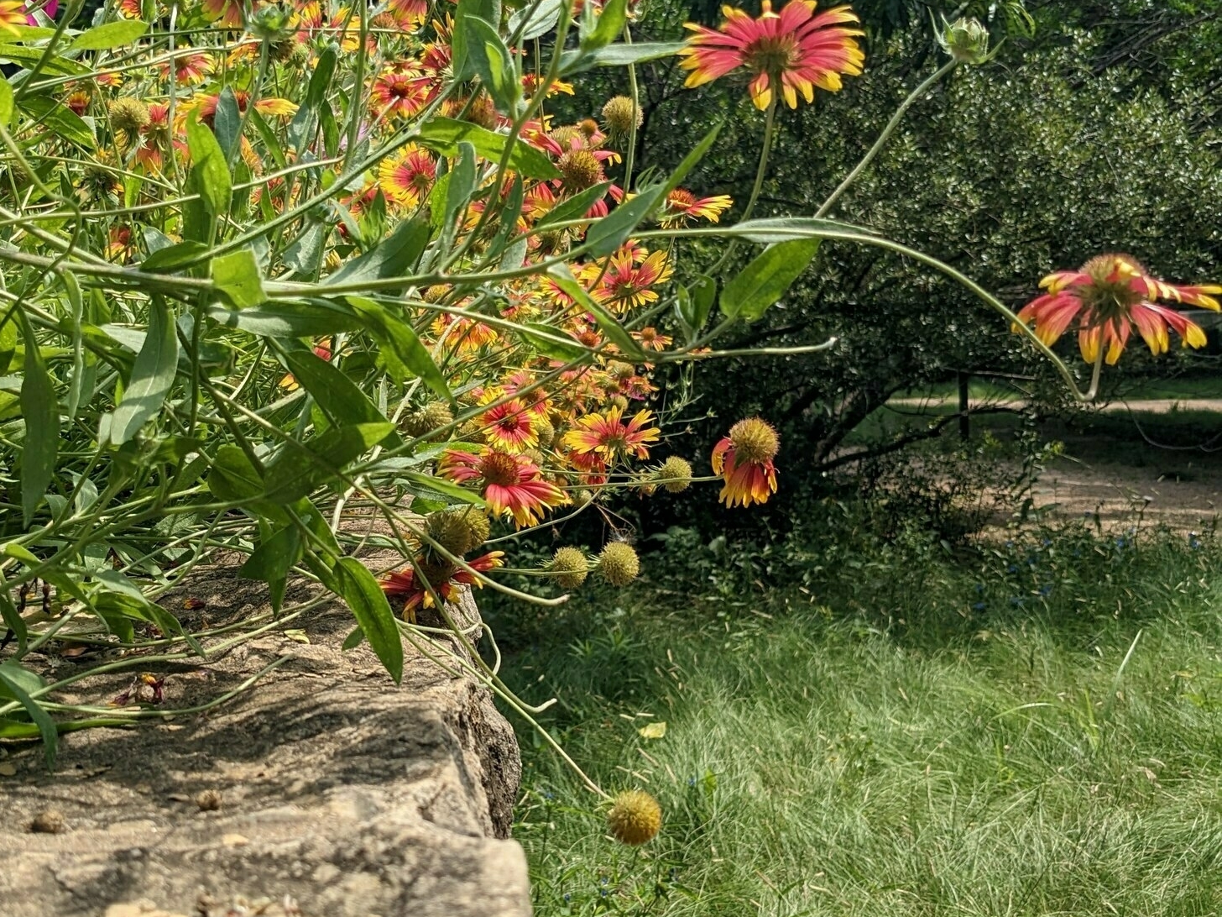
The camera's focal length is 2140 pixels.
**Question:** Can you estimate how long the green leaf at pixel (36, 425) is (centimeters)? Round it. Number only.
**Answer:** 6

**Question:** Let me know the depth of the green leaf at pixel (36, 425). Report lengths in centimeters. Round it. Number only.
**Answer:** 65

